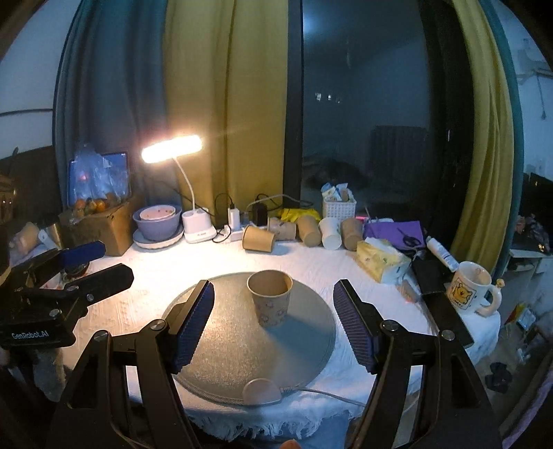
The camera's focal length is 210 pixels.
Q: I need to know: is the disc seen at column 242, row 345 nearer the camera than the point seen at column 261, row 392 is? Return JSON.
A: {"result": false}
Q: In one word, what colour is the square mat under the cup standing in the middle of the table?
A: Round.
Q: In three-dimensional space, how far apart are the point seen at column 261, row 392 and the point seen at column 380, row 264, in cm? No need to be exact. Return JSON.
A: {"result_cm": 36}
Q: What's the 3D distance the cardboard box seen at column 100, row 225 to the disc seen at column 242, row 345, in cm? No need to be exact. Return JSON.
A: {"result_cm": 50}
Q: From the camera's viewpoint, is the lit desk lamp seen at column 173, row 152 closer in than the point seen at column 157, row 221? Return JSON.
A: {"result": true}
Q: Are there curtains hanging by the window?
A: Yes, there are curtains hanging by the window.
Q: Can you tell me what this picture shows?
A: A robot's gripper with black fingers faces a white-covered table holding a cup on a round grey mat, a lit lamp and assorted items, with tall curtains and a dark window behind.
